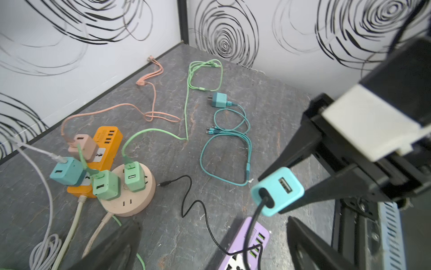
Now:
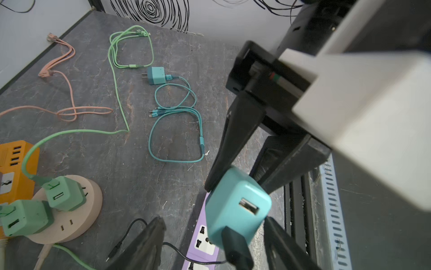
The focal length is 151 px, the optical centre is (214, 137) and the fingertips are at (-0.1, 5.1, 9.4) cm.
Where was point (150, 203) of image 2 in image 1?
[191, 209]
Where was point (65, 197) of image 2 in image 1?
[136, 179]
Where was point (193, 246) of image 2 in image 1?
[223, 269]
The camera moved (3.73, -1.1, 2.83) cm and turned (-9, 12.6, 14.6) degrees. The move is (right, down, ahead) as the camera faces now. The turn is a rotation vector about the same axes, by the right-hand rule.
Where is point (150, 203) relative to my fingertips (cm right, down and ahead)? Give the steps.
In image 1: (191, 209)
Lens distortion: small, but non-square pixels can throw off triangulation
Depth ≈ 29.8 cm
Right of the camera ≈ -12.5 cm
Down from the camera ≈ 12.2 cm
From the fingertips = (right, down, depth) - fingertips = (-12.5, 12.2, 29.8) - (-0.1, 5.1, 9.4) = (-12.4, 7.1, 20.4) cm
If I closed now, would that point be between the fingertips? no
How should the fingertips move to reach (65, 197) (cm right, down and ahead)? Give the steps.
In image 1: (136, 179)
Lens distortion: small
Without the rotation = (136, 179) rotated by (9, -12.6, -14.6) degrees = (105, 183)
Disparity in x = 105 - 65 = 40 px
Pixels from centre = 105 - 214 = -109 px
Depth = (focal length × move right - pixels from centre × move ahead) / disparity = (151 × 3.73 - (-109) × 2.83) / 40 = (563.23 - (-308.47)) / 40 = 871.7 / 40 = 21.8 cm
Right of the camera ≈ -21.5 cm
Down from the camera ≈ 8.2 cm
From the fingertips = (right, down, depth) - fingertips = (-21.5, 8.2, 21.8) - (-0.1, 5.1, 9.4) = (-21.4, 3.1, 12.4) cm
If I closed now, would that point be between the fingertips? no
